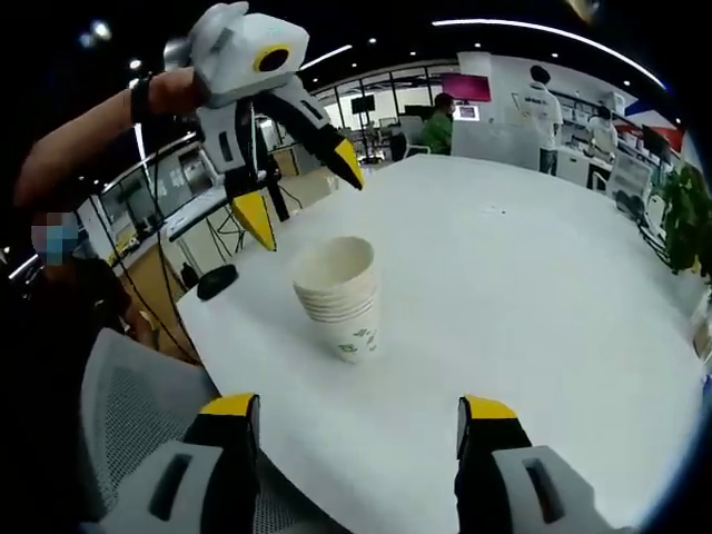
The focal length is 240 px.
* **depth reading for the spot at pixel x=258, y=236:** 16.4 cm
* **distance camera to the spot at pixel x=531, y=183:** 59.1 cm
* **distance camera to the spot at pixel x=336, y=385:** 22.9 cm
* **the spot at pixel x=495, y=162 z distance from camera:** 80.7 cm
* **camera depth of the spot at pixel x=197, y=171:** 402.0 cm
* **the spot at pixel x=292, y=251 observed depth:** 46.2 cm
